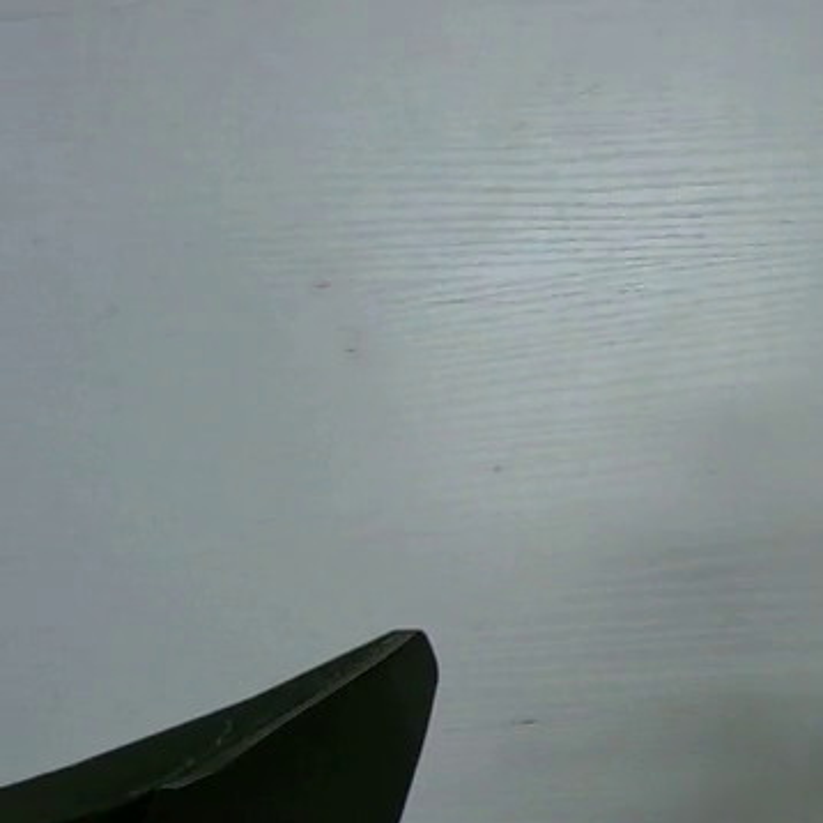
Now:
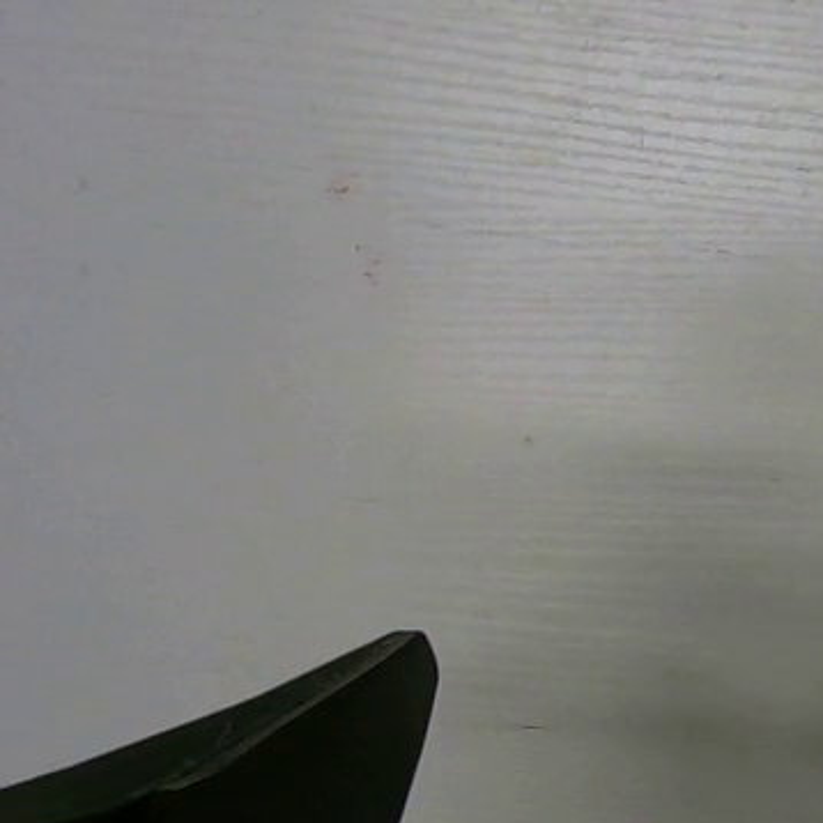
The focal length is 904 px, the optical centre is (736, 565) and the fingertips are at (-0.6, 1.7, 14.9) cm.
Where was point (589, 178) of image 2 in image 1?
[524, 247]
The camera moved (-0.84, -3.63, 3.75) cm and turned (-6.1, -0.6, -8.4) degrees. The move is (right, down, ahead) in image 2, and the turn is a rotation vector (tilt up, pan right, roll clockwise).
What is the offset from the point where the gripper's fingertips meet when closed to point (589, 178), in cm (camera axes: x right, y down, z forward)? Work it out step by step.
Match in image 1: (524, 247)
Lens distortion: small
With the camera's turn undone = (524, 247) rotated by (6.1, 0.6, 8.4) degrees = (582, 107)
Shift in y = 107 - 178 = -71 px
Pixels from centre = 107 - 565 = -458 px
Depth = (focal length × move down - pixels from centre × move ahead) / shift = (904 × (-3.63) - (-458) × 3.75) / (-71) = (-3281.52 - (-1717.5)) / (-71) = -1564.02 / (-71) = 22.0 cm
Right of the camera = (x - centre x) × depth / focal length = (589 - 736) × 22.0 / 904 = -3.6 cm
Down from the camera = (y - centre y) × depth / focal length = (178 - 565) × 22.0 / 904 = -9.4 cm
Offset = (right, down, depth) - fingertips = (-3.6, -9.4, 22.0) - (-0.6, 1.7, 14.9) = (-3.0, -11.1, 7.1) cm
Would closing now pinch that exact spot? no
